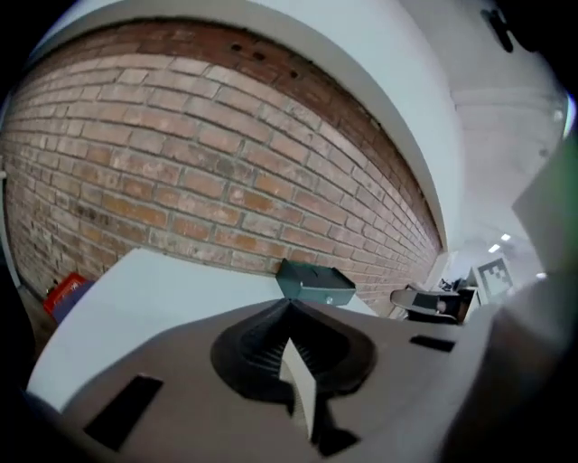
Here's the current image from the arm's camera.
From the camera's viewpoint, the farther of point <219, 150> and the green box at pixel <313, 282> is the green box at pixel <313, 282>.
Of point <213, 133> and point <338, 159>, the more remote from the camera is point <338, 159>.
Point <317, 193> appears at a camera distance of 43.0cm.
